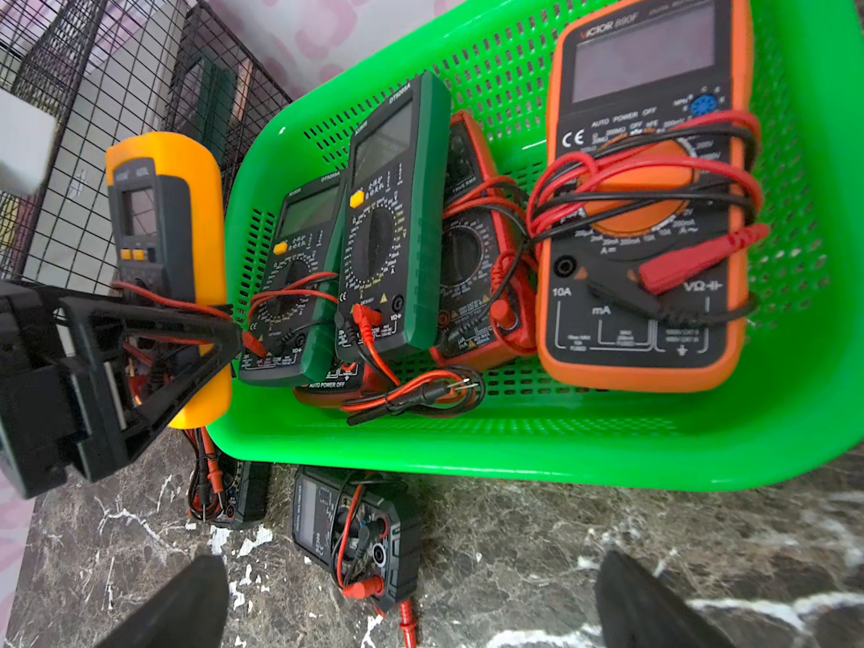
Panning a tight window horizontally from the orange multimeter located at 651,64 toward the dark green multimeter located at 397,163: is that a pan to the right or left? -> Left
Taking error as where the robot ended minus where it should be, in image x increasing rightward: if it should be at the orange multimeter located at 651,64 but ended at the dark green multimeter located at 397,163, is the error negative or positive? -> Negative
